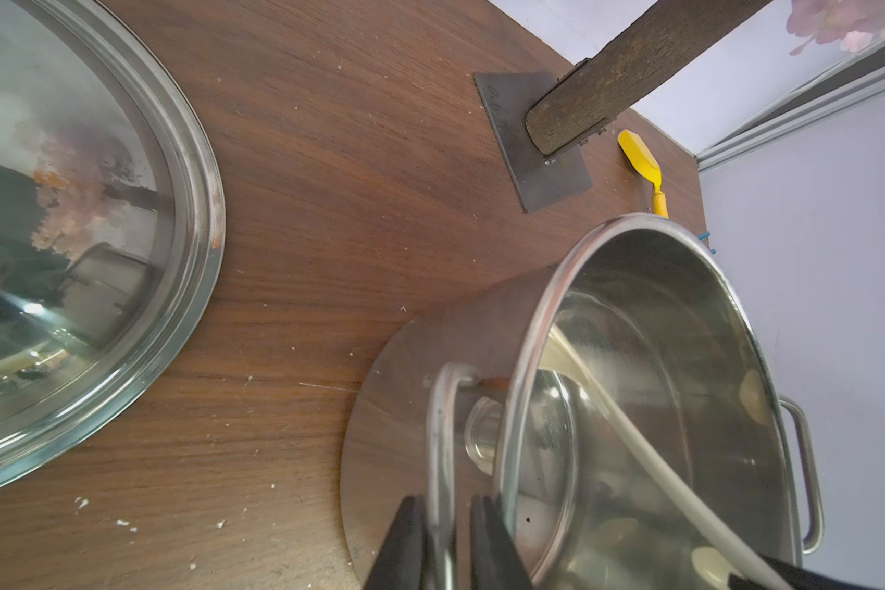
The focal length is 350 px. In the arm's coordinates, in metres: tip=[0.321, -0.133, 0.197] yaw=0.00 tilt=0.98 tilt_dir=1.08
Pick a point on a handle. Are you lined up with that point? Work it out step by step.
Handle: pixel (438, 510)
Where the gripper would land if lowered straight down: (443, 492)
Error right in the image: about -0.005 m
Error up in the image: about -0.003 m
Image right, in the arm's axes = (cos(yaw), sin(yaw)) = (cos(0.00), sin(0.00)) = (1.000, 0.000)
Image up, in the arm's axes = (-sin(yaw), cos(yaw)) = (0.000, 1.000)
Move = error right * image right + error up * image up = -0.005 * (1.000, 0.000) + (-0.003) * (0.000, 1.000) = (-0.005, -0.003) m
Goal = tip + move = (0.321, -0.133) + (-0.005, -0.003) = (0.316, -0.136) m
Length of the move = sqrt((-0.005)^2 + (-0.003)^2) = 0.006 m
Lined up (within 0.02 m)? 0.006 < 0.02, so yes
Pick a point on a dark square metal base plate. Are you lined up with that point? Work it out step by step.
Dark square metal base plate: pixel (549, 180)
Where the gripper would land if lowered straight down: (443, 492)
Error right in the image: about 0.245 m
Error up in the image: about 0.276 m
Image right, in the arm's axes = (cos(yaw), sin(yaw)) = (cos(0.00), sin(0.00)) = (1.000, 0.000)
Image up, in the arm's axes = (-sin(yaw), cos(yaw)) = (0.000, 1.000)
Move = error right * image right + error up * image up = 0.245 * (1.000, 0.000) + 0.276 * (0.000, 1.000) = (0.245, 0.276) m
Goal = tip + move = (0.321, -0.133) + (0.245, 0.276) = (0.566, 0.143) m
Length of the move = sqrt(0.245^2 + 0.276^2) = 0.369 m
Lined up (within 0.02 m)? 0.369 >= 0.02, so no
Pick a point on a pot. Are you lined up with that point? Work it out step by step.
Pot: pixel (695, 363)
Where the gripper would land if lowered straight down: (443, 492)
Error right in the image: about 0.228 m
Error up in the image: about 0.056 m
Image right, in the arm's axes = (cos(yaw), sin(yaw)) = (cos(0.00), sin(0.00)) = (1.000, 0.000)
Image up, in the arm's axes = (-sin(yaw), cos(yaw)) = (0.000, 1.000)
Move = error right * image right + error up * image up = 0.228 * (1.000, 0.000) + 0.056 * (0.000, 1.000) = (0.228, 0.056) m
Goal = tip + move = (0.321, -0.133) + (0.228, 0.056) = (0.549, -0.077) m
Length of the move = sqrt(0.228^2 + 0.056^2) = 0.235 m
Lined up (within 0.02 m)? 0.235 >= 0.02, so no
